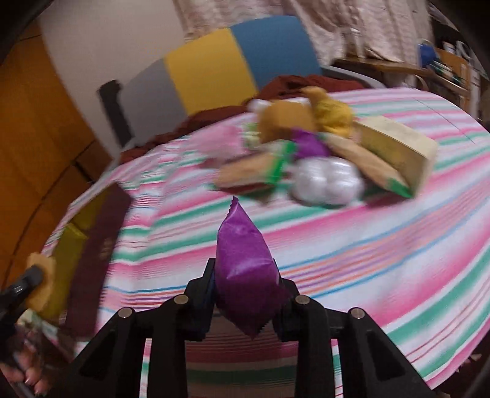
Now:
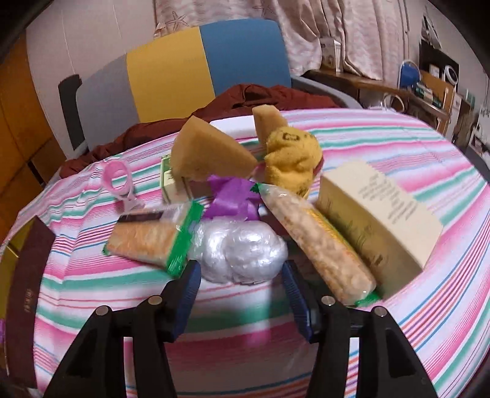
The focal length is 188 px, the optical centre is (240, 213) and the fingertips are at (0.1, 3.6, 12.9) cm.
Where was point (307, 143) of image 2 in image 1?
[344, 108]
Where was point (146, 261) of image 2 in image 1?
[248, 184]
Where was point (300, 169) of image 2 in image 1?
[343, 124]
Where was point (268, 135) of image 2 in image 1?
[319, 106]
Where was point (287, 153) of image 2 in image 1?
[334, 113]
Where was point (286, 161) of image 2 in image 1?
[332, 120]
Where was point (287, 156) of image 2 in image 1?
[334, 115]
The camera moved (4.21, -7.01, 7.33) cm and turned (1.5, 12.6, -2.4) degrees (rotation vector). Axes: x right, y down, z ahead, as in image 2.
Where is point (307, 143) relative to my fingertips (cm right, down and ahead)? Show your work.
Same point in image 1: (344, 108)
Lens distortion: too large to triangulate
Depth by eye ≈ 15.2 cm
Right of the camera ≈ 5.9 cm
Down from the camera ≈ -6.3 cm
From the fingertips = (right, down, depth) - fingertips = (5.9, -6.3, 15.2) - (0.1, 3.6, 12.9) = (5.8, -9.9, 2.3) cm
If I closed now, would that point be between the fingertips? no
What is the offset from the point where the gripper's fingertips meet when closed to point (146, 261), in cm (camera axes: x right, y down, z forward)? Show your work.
Same point in image 1: (248, 184)
Lens distortion: too large to triangulate
Depth by eye ≈ 13.6 cm
Right of the camera ≈ -7.6 cm
Down from the camera ≈ 3.9 cm
From the fingertips = (right, down, depth) - fingertips = (-7.6, 3.9, 13.6) - (0.1, 3.6, 12.9) = (-7.7, 0.3, 0.7) cm
If I closed now, would that point be between the fingertips? no
